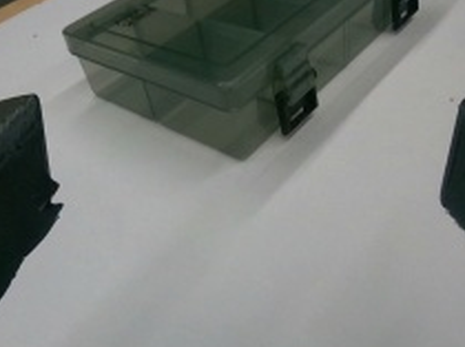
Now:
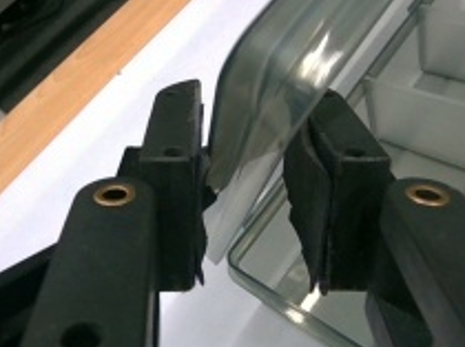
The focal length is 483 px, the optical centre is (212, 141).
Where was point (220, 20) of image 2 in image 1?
out of view
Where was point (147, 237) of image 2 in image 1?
on the gripper
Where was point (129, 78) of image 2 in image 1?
[48, 4]
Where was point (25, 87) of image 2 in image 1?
out of view
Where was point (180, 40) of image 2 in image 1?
out of view
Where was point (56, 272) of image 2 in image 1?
on the gripper
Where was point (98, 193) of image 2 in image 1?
on the gripper
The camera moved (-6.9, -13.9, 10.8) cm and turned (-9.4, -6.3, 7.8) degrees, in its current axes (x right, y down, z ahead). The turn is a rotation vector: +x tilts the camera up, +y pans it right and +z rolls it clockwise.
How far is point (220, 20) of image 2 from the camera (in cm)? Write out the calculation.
Same point in image 1: out of view, so can't triangulate
Estimated depth ≈ 34.0 cm
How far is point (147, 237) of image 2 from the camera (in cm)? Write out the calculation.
Same point in image 1: it moves with the camera, so can't triangulate
Estimated depth ≈ 6.6 cm
